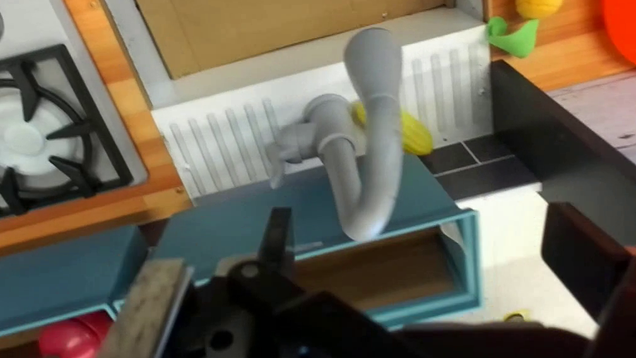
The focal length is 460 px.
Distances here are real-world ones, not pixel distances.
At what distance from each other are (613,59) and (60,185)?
554 millimetres

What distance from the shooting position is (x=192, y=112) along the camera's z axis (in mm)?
447

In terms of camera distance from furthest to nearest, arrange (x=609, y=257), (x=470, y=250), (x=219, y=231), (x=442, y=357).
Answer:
(x=219, y=231), (x=470, y=250), (x=609, y=257), (x=442, y=357)

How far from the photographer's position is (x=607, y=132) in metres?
0.384

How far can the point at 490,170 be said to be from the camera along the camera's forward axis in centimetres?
43.5

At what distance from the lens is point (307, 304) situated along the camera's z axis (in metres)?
0.092

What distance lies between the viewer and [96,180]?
1.491 ft

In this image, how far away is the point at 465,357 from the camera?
8.4 centimetres

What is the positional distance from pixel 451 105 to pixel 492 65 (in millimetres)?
54

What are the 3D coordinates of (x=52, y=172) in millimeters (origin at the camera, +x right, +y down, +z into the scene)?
(-249, -7, 449)

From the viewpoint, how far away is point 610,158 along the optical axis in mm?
291

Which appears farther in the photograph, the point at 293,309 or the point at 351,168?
the point at 351,168

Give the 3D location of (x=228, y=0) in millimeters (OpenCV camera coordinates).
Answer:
(-93, -185, 483)

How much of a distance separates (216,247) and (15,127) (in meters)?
0.211

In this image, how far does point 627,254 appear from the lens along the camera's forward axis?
0.122 m

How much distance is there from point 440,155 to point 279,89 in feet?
0.591

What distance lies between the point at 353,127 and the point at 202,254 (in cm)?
17.0

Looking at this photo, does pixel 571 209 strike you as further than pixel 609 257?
Yes

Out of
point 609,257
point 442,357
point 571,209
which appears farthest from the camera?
point 571,209

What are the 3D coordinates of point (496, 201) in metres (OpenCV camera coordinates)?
(0.160, 0.020, 0.407)

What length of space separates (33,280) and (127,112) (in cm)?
16.6

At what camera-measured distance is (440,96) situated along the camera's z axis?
0.460 meters

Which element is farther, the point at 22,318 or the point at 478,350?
the point at 22,318
